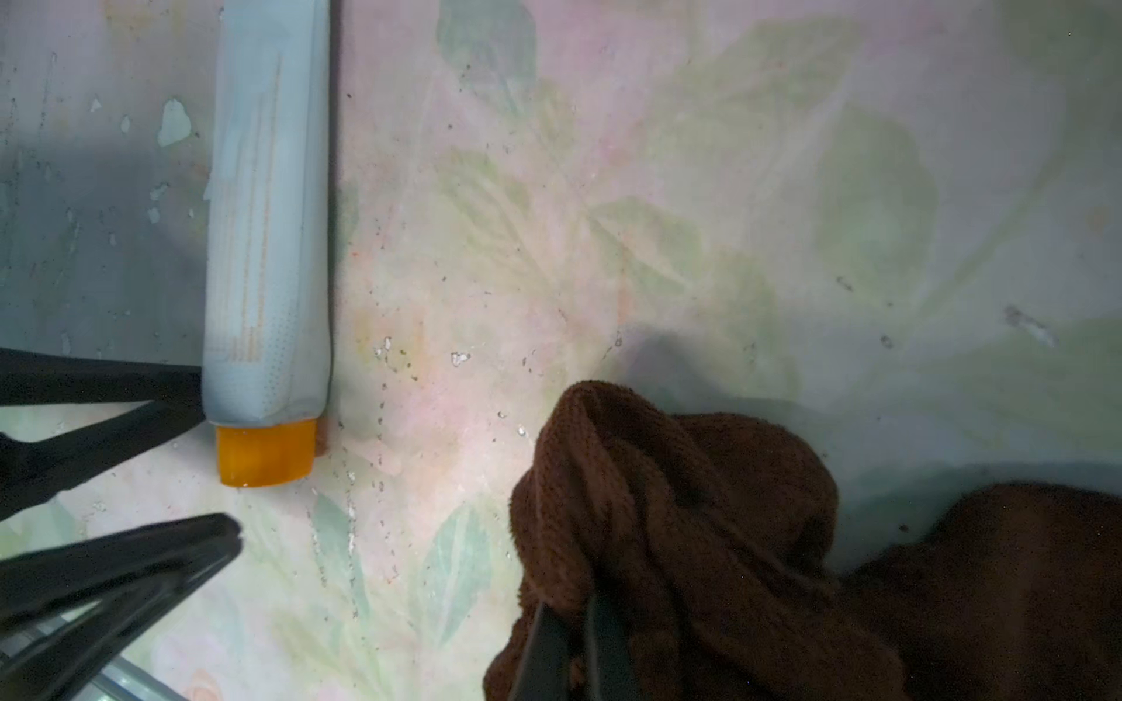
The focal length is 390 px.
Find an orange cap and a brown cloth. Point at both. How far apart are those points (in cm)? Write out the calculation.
Orange cap: pixel (263, 456), depth ≈ 13.7 cm
Brown cloth: pixel (687, 507), depth ≈ 9.1 cm
Difference across the image ≈ 13.4 cm
Depth difference = 13.7 − 9.1 = 4.6 cm
Distance = √(difference across the image² + depth difference²) = √(13.4² + 4.6²) = 14.2 cm
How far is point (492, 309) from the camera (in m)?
0.133
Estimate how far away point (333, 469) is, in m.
0.158
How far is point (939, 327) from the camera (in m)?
0.097
